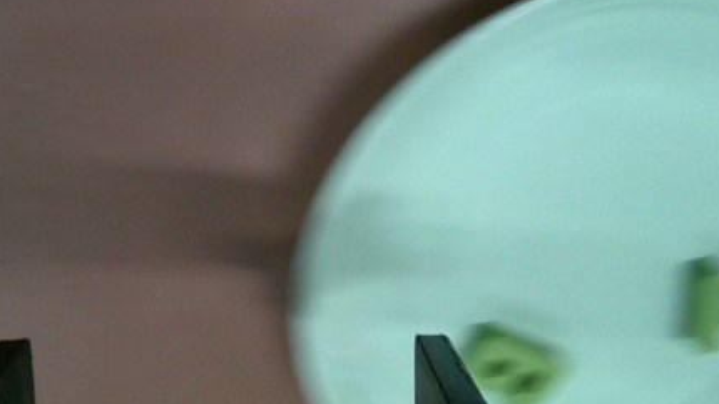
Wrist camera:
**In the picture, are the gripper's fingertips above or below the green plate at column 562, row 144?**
below

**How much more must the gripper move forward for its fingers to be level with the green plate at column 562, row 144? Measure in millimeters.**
30mm

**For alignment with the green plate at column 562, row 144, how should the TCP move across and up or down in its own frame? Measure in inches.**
right: 3.9in and up: 1.9in

